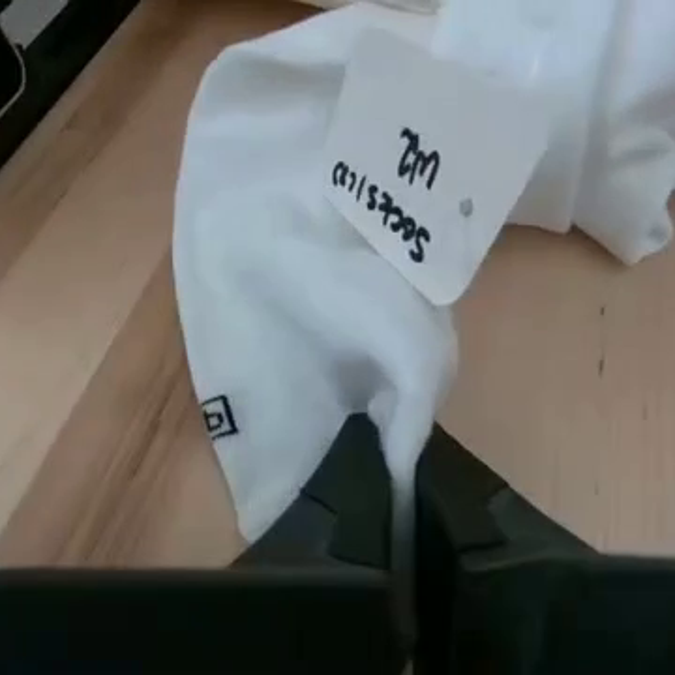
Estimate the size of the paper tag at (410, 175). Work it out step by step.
Actual size ≈ 3.4 cm
Edges: (375, 248), (464, 68)
Size in pixels = sqrt((464 - 375)^2 + (248 - 68)^2) = 201 px
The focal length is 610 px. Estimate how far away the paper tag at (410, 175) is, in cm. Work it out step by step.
Distance from the camera = focal length * actual size / size in pixels = 610 * 3.4 / 201 = 10.3 cm
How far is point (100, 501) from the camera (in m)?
0.110
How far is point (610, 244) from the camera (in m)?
0.130
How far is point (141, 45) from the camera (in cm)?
17.6
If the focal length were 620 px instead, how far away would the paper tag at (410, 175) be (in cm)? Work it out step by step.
Distance from the camera = focal length * actual size / size in pixels = 620 * 3.4 / 201 = 10.5 cm
